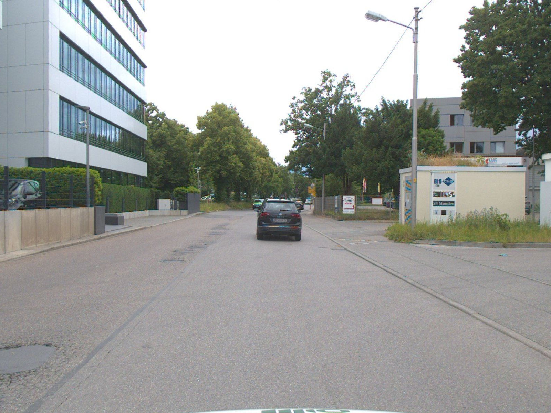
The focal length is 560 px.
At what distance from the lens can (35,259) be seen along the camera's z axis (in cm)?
1379

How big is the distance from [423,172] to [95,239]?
13852mm

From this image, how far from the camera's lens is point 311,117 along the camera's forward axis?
6311 centimetres

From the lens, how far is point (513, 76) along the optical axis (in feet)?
91.9

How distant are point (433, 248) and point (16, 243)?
40.3ft

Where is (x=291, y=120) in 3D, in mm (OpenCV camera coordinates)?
(1793, -9120, 61672)

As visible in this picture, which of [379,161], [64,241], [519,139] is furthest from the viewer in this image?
[379,161]

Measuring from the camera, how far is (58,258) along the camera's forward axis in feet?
45.7

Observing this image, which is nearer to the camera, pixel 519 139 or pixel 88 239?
pixel 88 239

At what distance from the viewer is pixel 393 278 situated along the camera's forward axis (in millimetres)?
11977

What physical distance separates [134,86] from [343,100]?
2440cm

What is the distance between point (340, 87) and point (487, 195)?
133 feet

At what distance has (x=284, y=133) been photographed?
207 feet

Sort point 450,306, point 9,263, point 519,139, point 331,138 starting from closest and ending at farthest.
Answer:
point 450,306, point 9,263, point 519,139, point 331,138

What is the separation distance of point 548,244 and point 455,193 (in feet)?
15.9

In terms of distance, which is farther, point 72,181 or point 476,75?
point 476,75

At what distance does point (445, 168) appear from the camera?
2424 cm

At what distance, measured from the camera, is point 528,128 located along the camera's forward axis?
3014 centimetres

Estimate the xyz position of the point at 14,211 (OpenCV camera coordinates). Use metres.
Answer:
(-6.95, 0.12, 14.83)

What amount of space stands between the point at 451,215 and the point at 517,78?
402 inches

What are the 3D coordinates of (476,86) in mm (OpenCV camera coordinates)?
(10343, -5851, 28491)

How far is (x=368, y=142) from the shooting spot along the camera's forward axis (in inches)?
1655

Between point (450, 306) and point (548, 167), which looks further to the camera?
point (548, 167)
